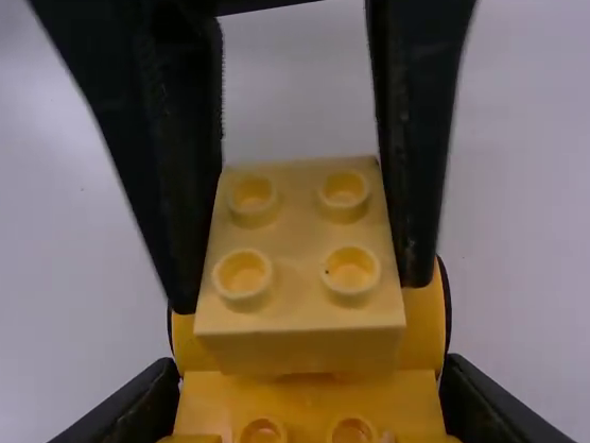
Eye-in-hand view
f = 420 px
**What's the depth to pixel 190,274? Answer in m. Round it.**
It's roughly 0.07 meters from the lens.

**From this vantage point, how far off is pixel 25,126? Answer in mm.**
About 196 millimeters.

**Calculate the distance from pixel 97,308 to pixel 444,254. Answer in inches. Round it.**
4 inches

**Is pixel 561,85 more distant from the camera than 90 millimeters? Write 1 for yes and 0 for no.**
1

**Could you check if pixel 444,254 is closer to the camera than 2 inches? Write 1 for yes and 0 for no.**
0

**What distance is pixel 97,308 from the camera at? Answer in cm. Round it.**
It's 13 centimeters away.

